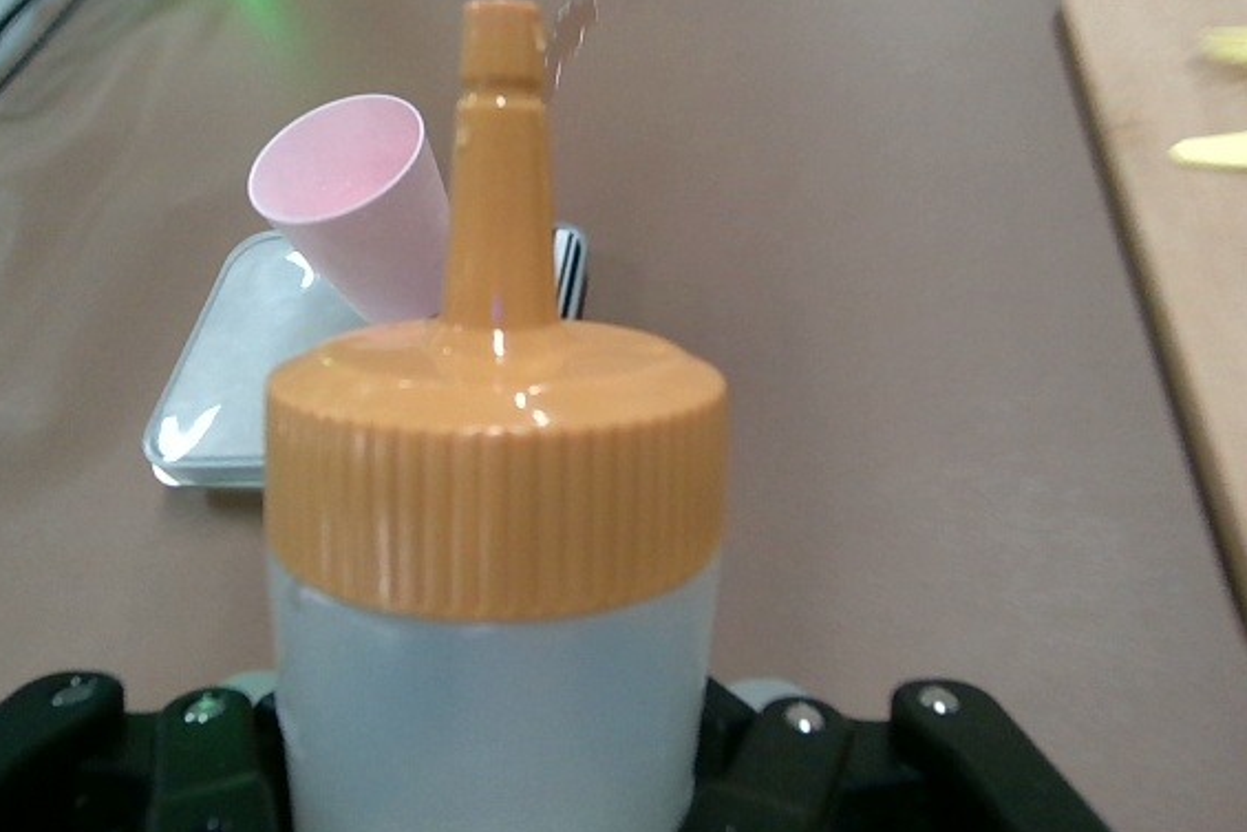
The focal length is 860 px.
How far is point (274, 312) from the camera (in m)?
0.422
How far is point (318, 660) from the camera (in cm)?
9.4
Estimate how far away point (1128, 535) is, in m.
0.289
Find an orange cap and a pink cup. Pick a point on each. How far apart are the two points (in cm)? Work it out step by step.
Orange cap: at (493, 462), depth ≈ 8.6 cm
Pink cup: at (345, 182), depth ≈ 37.6 cm
Gap in the image plane ≈ 12.1 cm
Depth gap = 37.6 - 8.6 = 29.0 cm
Total distance = √(gap in the image plane² + depth gap²) = √(12.1² + 29.0²) = 31.4 cm
